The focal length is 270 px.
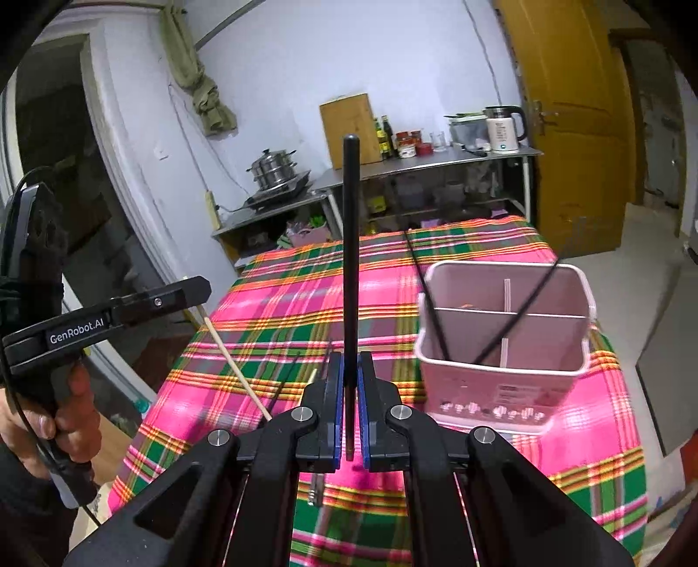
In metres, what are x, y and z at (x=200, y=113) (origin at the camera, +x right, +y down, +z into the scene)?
(-0.949, -1.172, 1.274)

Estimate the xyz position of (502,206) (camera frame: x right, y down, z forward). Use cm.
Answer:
(93.2, -51.7, 135.4)

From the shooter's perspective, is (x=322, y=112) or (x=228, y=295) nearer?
(x=228, y=295)

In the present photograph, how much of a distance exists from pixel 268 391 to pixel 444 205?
143.1cm

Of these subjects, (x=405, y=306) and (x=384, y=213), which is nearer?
(x=405, y=306)

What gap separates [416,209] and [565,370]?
1.478 meters

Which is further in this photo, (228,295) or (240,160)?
(240,160)

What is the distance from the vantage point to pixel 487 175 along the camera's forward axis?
1305 millimetres

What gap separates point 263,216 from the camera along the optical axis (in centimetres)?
132.8

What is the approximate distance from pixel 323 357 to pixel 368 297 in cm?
13.2

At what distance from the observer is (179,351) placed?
1.706m

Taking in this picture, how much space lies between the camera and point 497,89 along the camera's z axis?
42.27 inches

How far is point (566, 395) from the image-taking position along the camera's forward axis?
15.2cm

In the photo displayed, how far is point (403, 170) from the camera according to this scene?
1.122 m

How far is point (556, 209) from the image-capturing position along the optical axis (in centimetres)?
112.2

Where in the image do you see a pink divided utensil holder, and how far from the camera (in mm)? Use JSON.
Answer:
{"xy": [502, 375], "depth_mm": 169}

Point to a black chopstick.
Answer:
(350, 244)

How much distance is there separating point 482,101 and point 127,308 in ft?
5.940

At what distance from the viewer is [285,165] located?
134.7cm
